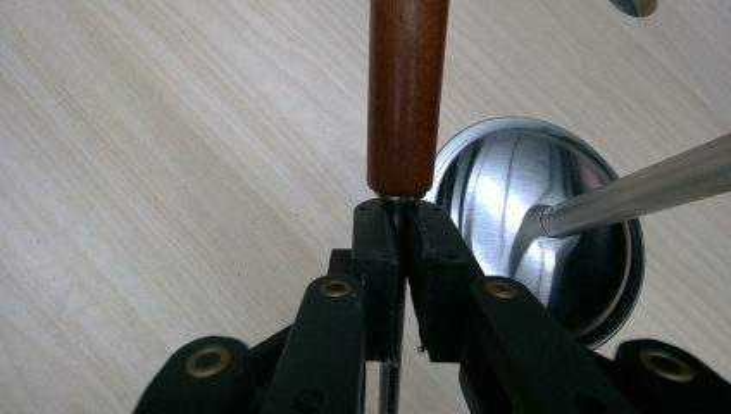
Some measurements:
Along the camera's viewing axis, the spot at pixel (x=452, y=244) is 8.1 cm out.
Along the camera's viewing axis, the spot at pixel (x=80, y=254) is 18.2 cm out.
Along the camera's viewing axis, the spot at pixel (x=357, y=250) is 7.9 cm out.
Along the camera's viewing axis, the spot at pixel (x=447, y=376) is 19.8 cm out.
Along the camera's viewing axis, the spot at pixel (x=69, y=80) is 20.4 cm out.
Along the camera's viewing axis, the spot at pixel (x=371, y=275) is 7.6 cm out.
